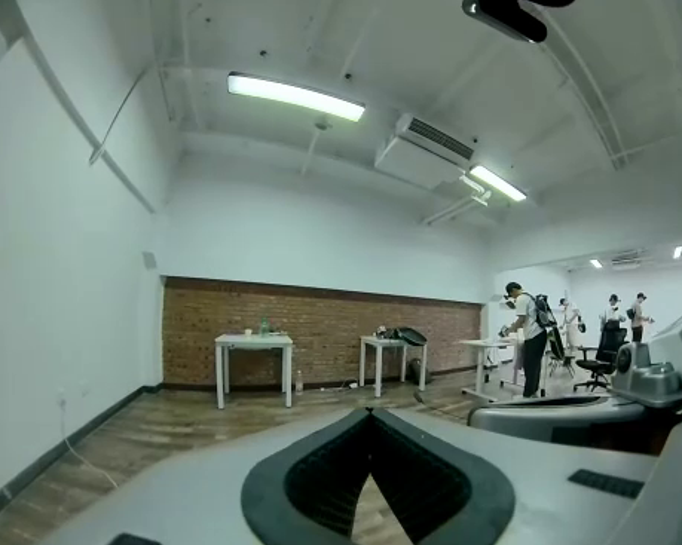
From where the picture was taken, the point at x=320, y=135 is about 113.2 inches away.
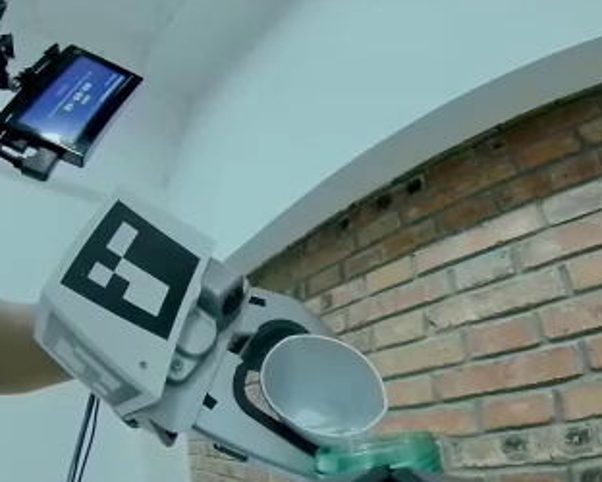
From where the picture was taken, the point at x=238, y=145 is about 42.3 inches away.
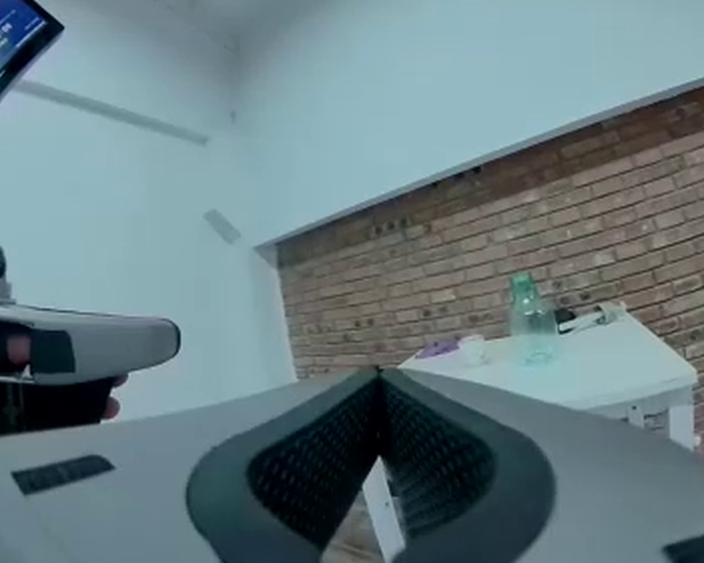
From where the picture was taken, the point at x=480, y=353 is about 33.0 inches away.
